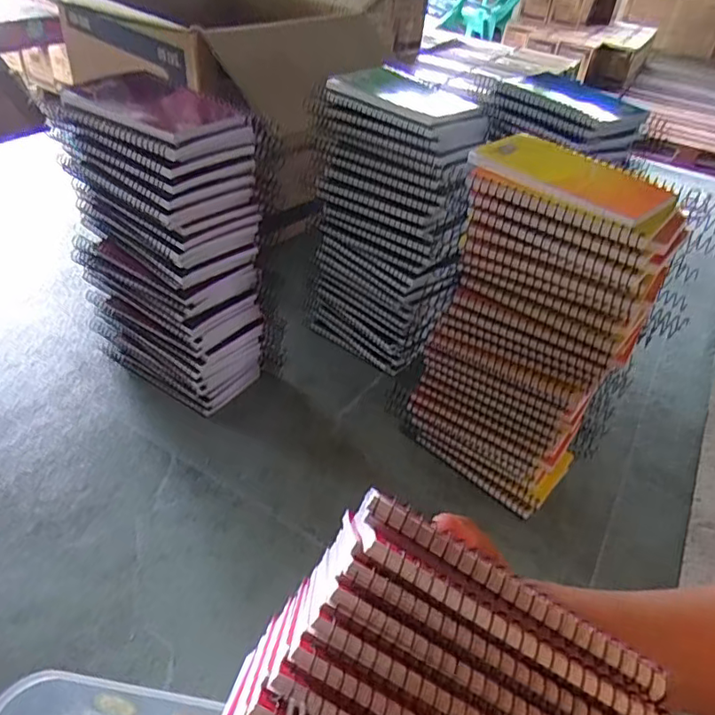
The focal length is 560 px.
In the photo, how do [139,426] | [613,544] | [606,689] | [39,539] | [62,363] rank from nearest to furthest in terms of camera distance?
1. [606,689]
2. [39,539]
3. [613,544]
4. [139,426]
5. [62,363]

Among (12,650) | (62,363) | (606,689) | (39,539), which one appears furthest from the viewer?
(62,363)

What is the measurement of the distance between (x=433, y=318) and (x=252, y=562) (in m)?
0.252

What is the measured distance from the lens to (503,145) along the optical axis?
0.416 metres

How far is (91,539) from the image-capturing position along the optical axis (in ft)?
1.543

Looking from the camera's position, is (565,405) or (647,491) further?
(647,491)

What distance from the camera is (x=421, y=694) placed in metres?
0.212

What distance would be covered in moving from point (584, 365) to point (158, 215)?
13.36 inches

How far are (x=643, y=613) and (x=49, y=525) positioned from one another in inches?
17.88

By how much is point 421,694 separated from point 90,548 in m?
0.353

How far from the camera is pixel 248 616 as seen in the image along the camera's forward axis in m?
0.433

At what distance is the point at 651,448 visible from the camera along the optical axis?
23.64 inches

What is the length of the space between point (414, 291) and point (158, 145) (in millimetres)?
261

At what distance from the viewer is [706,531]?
5.369ft

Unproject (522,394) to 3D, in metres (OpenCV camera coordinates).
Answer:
(0.138, 0.031, 0.470)

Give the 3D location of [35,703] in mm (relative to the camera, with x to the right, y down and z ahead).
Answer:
(-198, 213, 347)

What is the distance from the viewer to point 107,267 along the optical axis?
536 mm

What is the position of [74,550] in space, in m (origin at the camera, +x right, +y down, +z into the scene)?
(-0.233, 0.158, 0.462)

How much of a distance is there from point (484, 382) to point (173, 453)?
301 millimetres

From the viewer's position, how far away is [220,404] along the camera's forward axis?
58.9 centimetres

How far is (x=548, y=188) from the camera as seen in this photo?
376 millimetres

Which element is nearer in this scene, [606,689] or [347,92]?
[606,689]

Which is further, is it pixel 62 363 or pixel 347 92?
pixel 62 363
